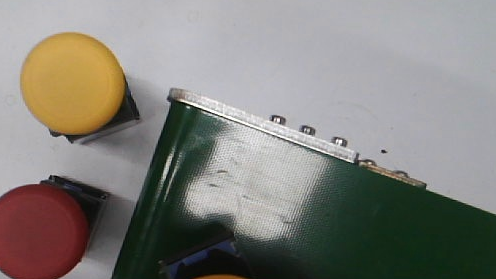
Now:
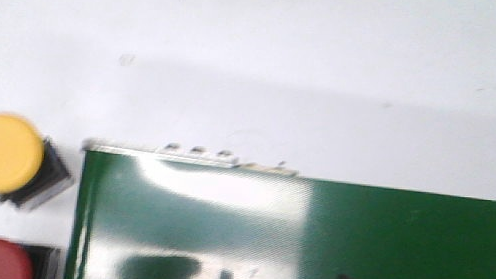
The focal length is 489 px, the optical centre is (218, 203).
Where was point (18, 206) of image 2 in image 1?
[71, 140]
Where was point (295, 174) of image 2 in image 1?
[424, 187]
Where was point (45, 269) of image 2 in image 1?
[93, 227]
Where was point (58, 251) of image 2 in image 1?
[106, 202]
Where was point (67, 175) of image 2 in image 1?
[137, 116]
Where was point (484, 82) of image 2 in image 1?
out of view
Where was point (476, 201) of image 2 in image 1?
out of view
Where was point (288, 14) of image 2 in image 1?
out of view
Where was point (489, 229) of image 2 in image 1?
out of view
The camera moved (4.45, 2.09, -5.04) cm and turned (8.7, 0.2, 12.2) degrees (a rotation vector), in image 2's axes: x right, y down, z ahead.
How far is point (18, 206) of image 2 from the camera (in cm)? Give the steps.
In image 1: (71, 140)
Lens distortion: small
With the camera's turn undone = (71, 140) rotated by (-8.7, -0.2, -12.2) degrees = (68, 247)
Shift in x = 68 - 18 = 50 px
Pixels from centre = 68 - 218 = -150 px
Depth = (focal length * move right - pixels from centre * move ahead) / shift = (489 * 4.45 - (-150) * (-5.04)) / 50 = (2176.05 - 756) / 50 = 1420.05 / 50 = 28.4 cm
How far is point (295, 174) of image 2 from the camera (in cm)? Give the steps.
In image 1: (424, 187)
Lens distortion: small
With the camera's turn undone = (424, 187) rotated by (-8.7, -0.2, -12.2) degrees = (422, 218)
Shift in x = 422 - 295 = 127 px
Pixels from centre = 422 - 218 = 204 px
Depth = (focal length * move right - pixels from centre * move ahead) / shift = (489 * 4.45 - 204 * (-5.04)) / 127 = (2176.05 - (-1028.16)) / 127 = 3204.21 / 127 = 25.2 cm
